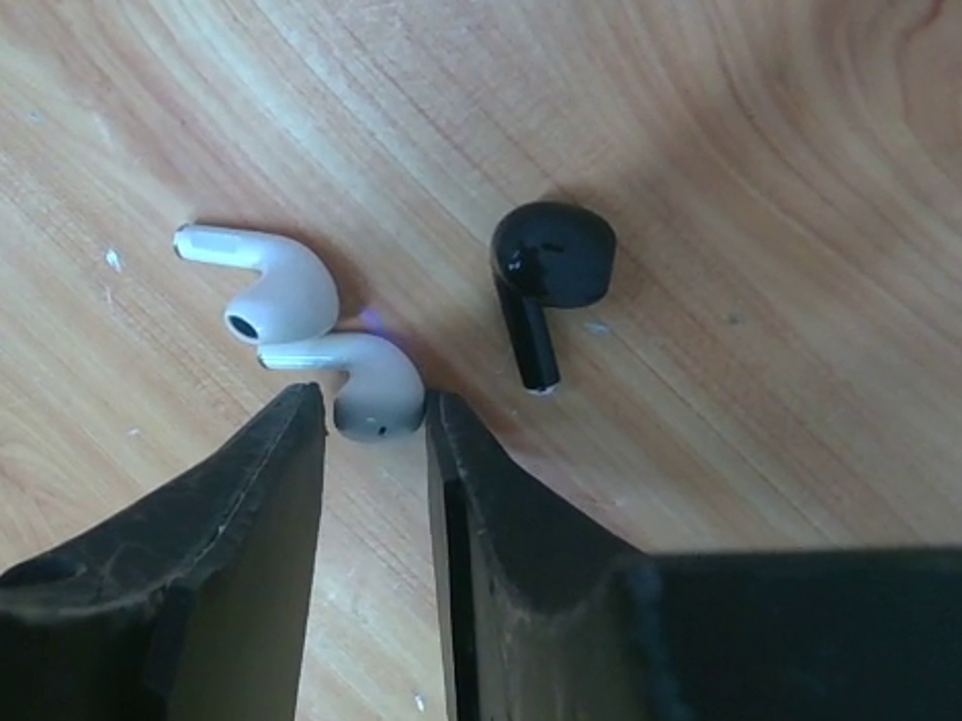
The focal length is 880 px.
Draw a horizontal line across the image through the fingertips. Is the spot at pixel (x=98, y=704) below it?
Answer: yes
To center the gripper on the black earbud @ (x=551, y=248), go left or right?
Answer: right
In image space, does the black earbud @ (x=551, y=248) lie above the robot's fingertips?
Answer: yes
